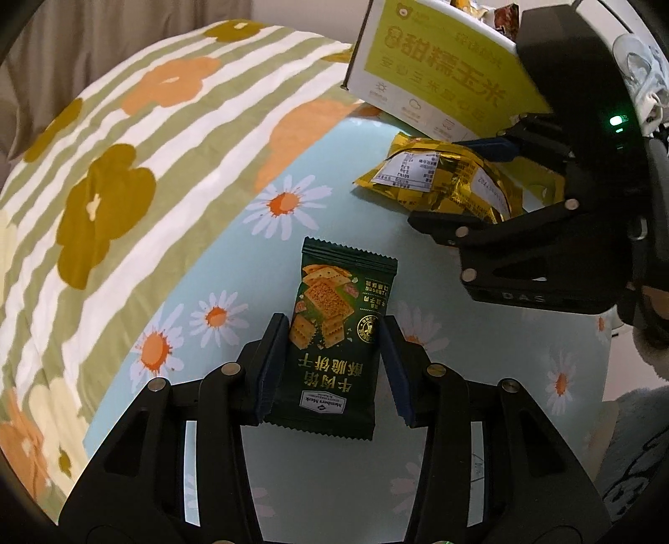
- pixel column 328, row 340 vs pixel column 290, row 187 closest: Pixel column 328, row 340.
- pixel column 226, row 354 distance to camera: 0.121 m.
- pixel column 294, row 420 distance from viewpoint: 0.100 m.
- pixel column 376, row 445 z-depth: 0.114 m.
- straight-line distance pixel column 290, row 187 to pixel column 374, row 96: 0.120 m.
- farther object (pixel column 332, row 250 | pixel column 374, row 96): Pixel column 374, row 96.
